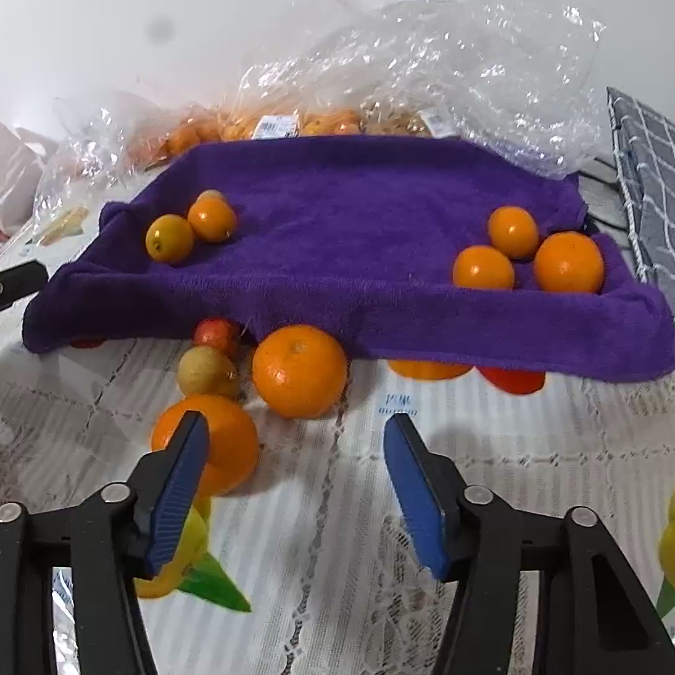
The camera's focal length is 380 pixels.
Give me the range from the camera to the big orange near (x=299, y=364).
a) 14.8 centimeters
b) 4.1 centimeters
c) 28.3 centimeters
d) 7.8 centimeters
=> a)
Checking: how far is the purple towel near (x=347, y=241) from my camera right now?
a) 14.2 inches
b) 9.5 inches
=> b)
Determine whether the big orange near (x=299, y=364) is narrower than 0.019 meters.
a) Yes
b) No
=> b)
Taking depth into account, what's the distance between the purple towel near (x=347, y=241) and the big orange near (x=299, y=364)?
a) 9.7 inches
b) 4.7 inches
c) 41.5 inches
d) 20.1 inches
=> b)
